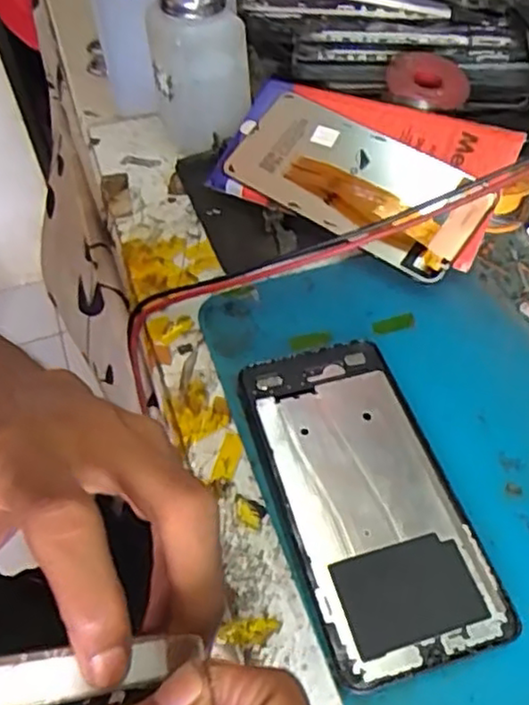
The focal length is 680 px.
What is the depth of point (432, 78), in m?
0.423
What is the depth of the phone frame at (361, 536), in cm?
29.8
